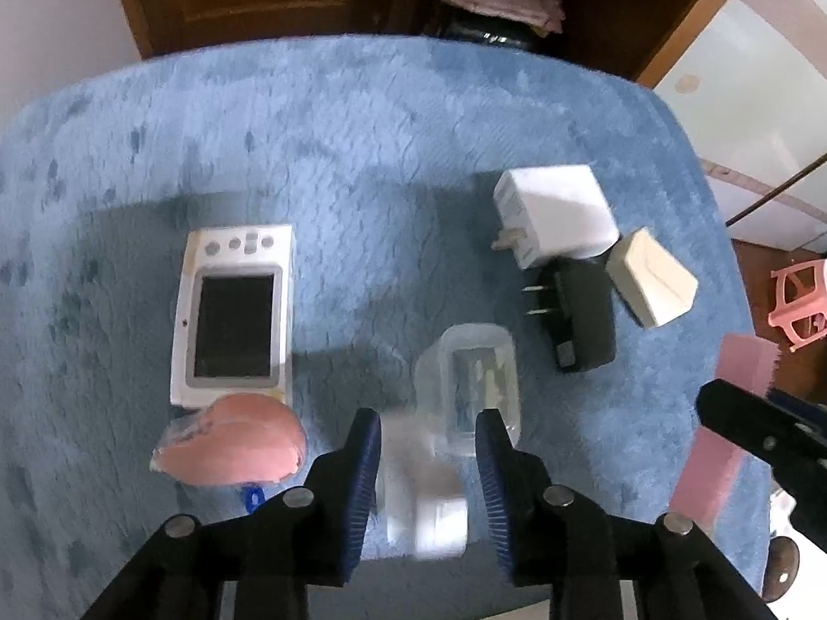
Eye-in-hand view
Which way does the white charger at (555, 212) travel if it's shoved outward, away from the photo's middle, left or right?
right
Suppose the black charger at (573, 291) moved straight down the image without any sideways drift. Would it end up in the right half of the frame?
yes
